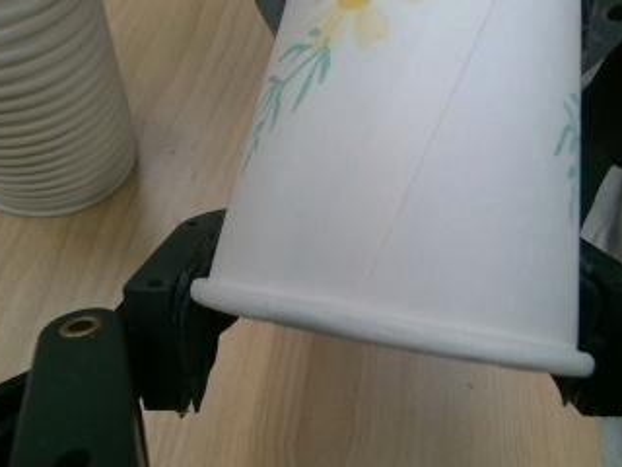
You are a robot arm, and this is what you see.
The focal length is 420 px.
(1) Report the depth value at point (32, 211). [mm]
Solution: around 180 mm
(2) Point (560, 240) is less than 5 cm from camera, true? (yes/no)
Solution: no
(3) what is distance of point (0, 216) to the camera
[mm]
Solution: around 180 mm
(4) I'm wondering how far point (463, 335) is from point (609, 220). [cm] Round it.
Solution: around 28 cm
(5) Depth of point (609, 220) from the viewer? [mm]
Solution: around 267 mm
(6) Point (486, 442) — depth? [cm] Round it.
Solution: around 18 cm
